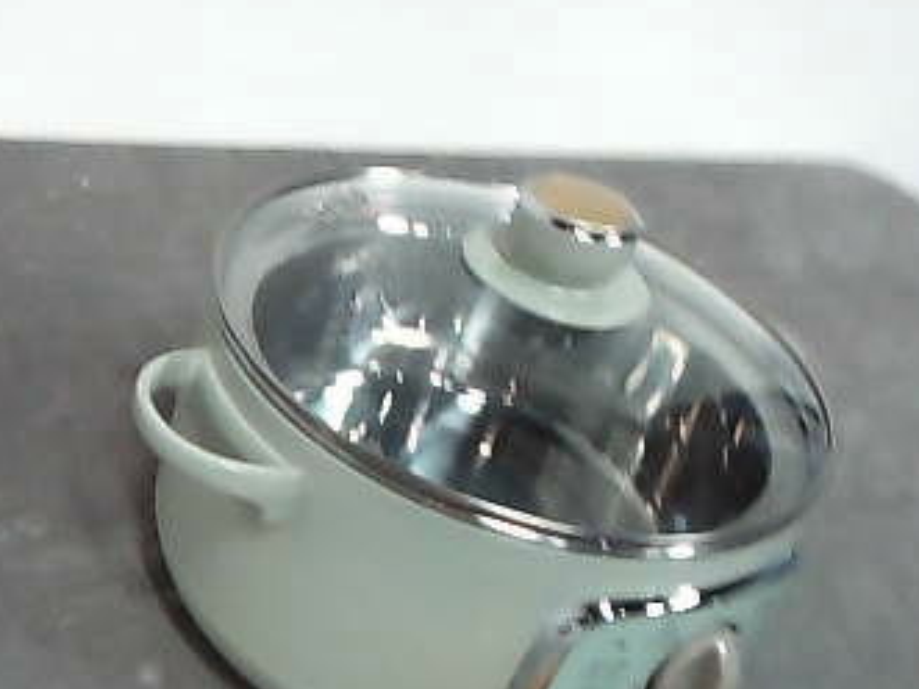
<question>If the lid and the knob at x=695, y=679 swapped places, would the lid end up farther left in the picture?</question>
<answer>no</answer>
<question>If the knob rolls and bumps the lid, does the lid get pushed right or left as the camera sees it?</question>
<answer>left</answer>
